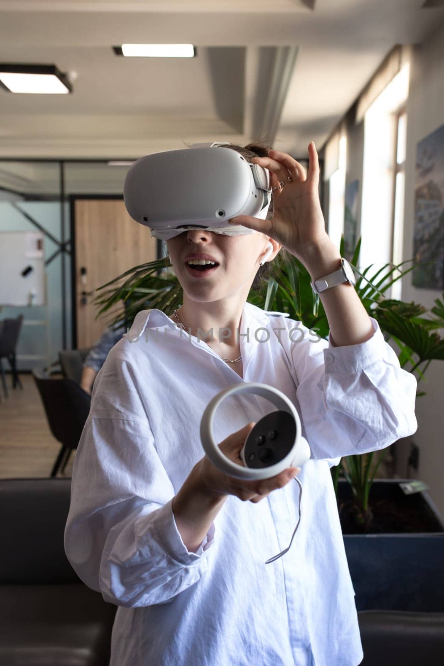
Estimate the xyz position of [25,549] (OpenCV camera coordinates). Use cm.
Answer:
(-64, 71, 189)

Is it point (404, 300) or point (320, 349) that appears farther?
point (404, 300)

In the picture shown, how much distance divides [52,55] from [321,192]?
4.12 metres

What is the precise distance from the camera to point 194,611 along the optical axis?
829 mm

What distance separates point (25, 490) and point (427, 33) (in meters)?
3.39

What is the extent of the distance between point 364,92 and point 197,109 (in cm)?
261

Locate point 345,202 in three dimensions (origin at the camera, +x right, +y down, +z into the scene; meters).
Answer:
(1.32, -1.39, 6.17)

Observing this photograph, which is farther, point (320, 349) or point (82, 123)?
point (82, 123)

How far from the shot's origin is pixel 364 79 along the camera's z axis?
4.55m

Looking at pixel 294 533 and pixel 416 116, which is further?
pixel 416 116

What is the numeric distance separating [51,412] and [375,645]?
2.39 meters

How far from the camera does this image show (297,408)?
0.96 m

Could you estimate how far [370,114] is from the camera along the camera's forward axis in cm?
496

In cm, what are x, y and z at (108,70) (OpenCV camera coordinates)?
(-108, -250, 549)

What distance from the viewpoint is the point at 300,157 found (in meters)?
7.93

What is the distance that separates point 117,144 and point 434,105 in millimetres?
5281

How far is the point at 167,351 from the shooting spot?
90 cm

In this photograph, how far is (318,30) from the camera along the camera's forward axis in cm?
354

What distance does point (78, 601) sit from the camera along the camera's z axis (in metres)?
1.84

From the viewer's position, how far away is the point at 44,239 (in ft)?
27.2

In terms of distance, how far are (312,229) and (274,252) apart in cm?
23

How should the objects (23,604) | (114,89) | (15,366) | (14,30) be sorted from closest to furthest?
(23,604) → (14,30) → (114,89) → (15,366)

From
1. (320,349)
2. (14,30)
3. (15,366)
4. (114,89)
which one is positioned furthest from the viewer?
(15,366)
